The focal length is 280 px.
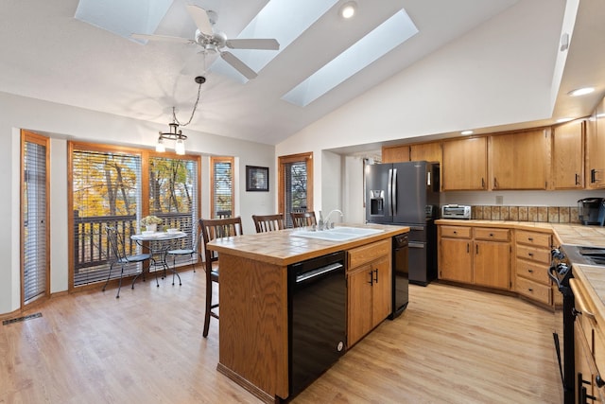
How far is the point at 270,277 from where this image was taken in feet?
5.43

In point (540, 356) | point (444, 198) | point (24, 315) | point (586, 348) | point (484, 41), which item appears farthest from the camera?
point (444, 198)

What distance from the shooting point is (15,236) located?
296 centimetres

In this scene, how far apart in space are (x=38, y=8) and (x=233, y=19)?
147 cm

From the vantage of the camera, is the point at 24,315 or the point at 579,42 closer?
the point at 579,42

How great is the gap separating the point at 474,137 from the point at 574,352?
300cm

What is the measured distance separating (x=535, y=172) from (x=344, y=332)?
126 inches

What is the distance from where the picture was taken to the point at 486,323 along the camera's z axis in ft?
9.09

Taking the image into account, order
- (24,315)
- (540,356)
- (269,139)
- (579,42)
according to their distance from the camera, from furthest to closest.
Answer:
(269,139), (24,315), (540,356), (579,42)

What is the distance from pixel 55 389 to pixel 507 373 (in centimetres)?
305

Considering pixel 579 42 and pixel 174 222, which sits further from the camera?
pixel 174 222

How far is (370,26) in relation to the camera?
3127 millimetres

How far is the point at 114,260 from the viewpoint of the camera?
159 inches

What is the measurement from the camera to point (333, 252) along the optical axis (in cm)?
195

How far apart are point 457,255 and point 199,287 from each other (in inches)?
140

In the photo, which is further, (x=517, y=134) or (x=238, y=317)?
(x=517, y=134)

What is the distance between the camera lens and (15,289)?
298 centimetres

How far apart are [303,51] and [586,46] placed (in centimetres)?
240

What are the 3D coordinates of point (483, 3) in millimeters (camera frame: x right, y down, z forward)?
(2081, -2283, 3240)

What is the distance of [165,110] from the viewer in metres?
3.84

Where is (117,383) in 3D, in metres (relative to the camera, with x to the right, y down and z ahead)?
(-1.23, 1.21, 1.88)

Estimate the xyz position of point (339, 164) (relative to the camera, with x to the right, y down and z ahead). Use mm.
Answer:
(753, -762, 5680)

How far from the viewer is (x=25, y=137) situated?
309 cm
